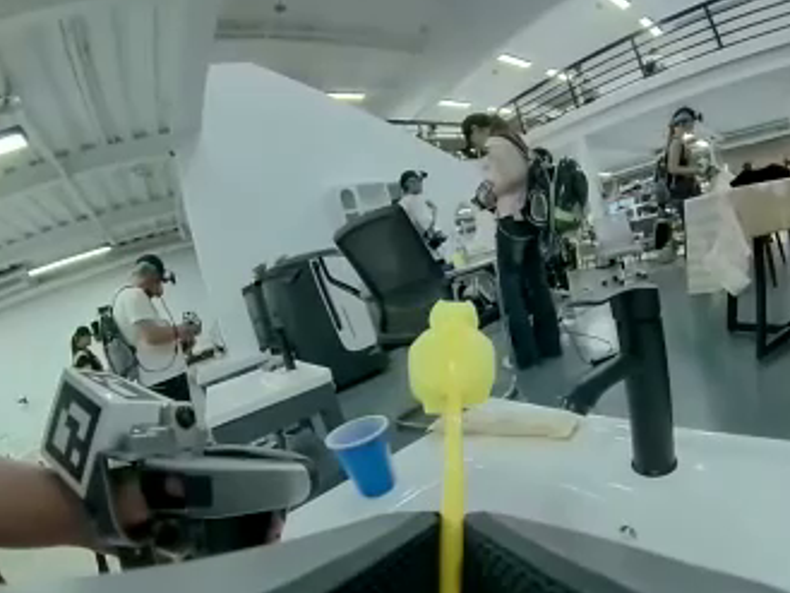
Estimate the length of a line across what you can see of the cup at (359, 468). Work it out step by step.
Physical size: about 9.2 cm
Endpoints: (355, 419), (362, 496)
Size in the image = sqrt((362 - 355)^2 + (496 - 419)^2) = 77 px
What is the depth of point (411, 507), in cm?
37.7
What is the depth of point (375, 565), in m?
0.072
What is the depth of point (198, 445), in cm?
22.8
